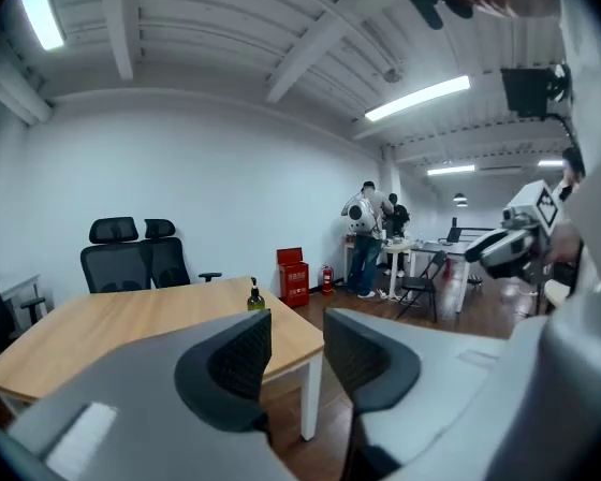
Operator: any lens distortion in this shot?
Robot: Yes, strong wide-angle distortion.
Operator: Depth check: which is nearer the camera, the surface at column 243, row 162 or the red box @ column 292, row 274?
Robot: surface at column 243, row 162
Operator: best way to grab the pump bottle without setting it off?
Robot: Grip the body from the side, avoid the pump top.
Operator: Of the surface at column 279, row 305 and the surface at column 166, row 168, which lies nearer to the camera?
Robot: surface at column 279, row 305
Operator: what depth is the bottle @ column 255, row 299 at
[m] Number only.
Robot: 0.45
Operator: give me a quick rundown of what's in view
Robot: It's a white-walled workspace with a light wood table in front, holding a single pump bottle, and black mesh office chairs behind it. A red bin-like box and a fire extinguisher stand by the wall, and people are standing near white tables further back. The gripper's dark fingers fill the lower part of the frame.
